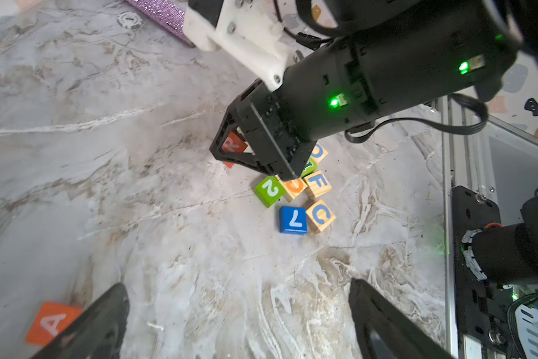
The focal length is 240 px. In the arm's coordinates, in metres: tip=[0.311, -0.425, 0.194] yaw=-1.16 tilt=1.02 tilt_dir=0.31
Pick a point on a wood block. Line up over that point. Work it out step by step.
Wood block: pixel (319, 185)
Spot straight below the gripper: (211, 305)
Gap right in the picture ≈ 0.134 m
Gap up in the picture ≈ 0.130 m
Picture right, in the arm's axes = (cos(yaw), sin(yaw)) = (cos(-1.16), sin(-1.16)) = (0.399, -0.917)
Picture up, in the arm's axes = (-sin(yaw), cos(yaw)) = (0.917, 0.399)
Move = gap right × picture right + gap up × picture up = 0.134 × (0.399, -0.917) + 0.130 × (0.917, 0.399) = (0.173, -0.071) m
New position = tip + move = (0.311, -0.425) + (0.173, -0.071) = (0.484, -0.496) m
Distance to move = √(0.173² + (-0.071)²) = 0.187 m
Already lined up (within 0.02 m)? 0.187 ≥ 0.02, so no
